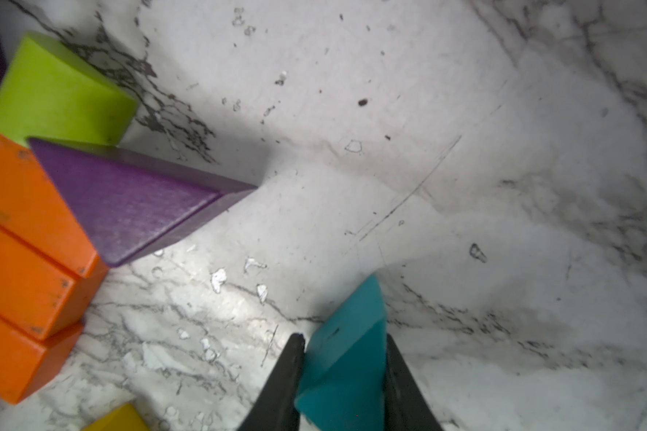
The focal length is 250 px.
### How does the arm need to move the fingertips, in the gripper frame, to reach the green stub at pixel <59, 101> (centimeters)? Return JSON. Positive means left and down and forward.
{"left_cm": 9.1, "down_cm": -8.3, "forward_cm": 2.1}

